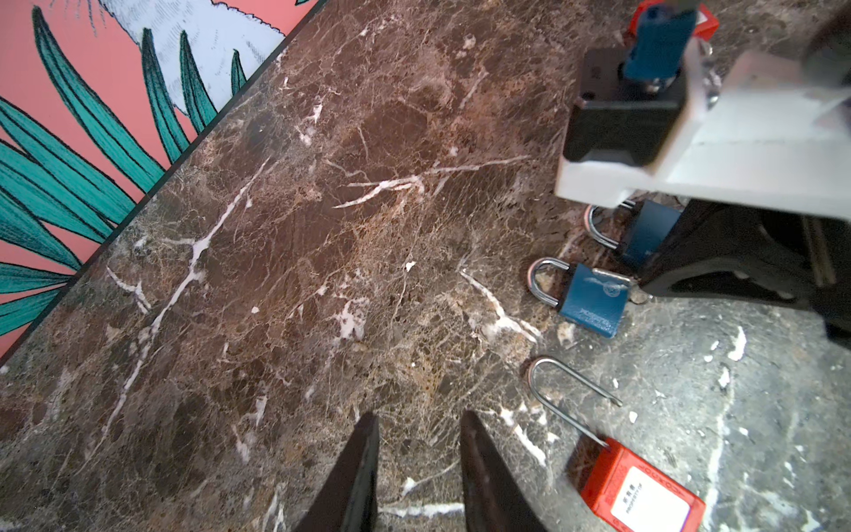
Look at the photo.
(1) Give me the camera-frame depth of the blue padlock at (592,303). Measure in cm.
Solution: roughly 19.8 centimeters
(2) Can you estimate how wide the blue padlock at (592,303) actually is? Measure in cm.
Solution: roughly 3.7 centimeters
